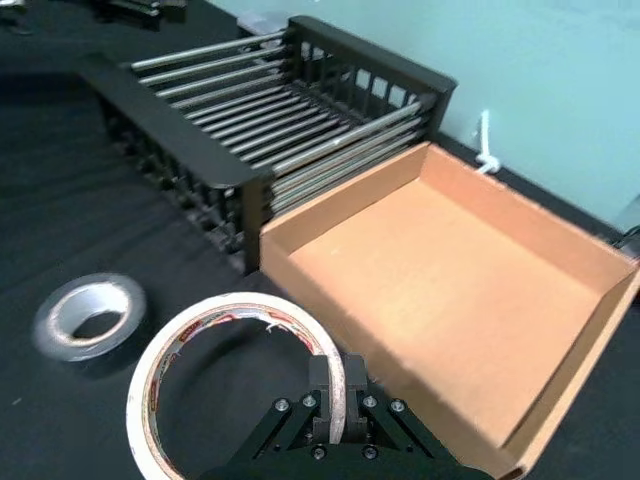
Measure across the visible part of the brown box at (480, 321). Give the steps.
Actual size ≈ 20.1 cm
Edges: (295, 210), (582, 382)
Size in pixels = √((582 - 295)² + (382 - 210)²) = 335 px
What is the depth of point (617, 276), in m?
0.296
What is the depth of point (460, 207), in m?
0.372
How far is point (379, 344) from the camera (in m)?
0.219
